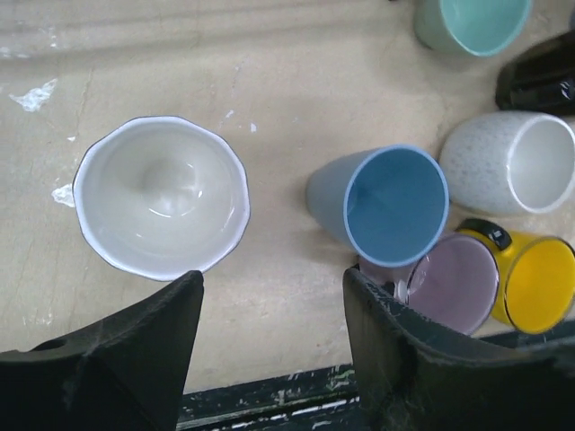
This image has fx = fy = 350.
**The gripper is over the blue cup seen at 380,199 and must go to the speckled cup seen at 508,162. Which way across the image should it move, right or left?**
right

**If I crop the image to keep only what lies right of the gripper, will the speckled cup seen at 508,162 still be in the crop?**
yes

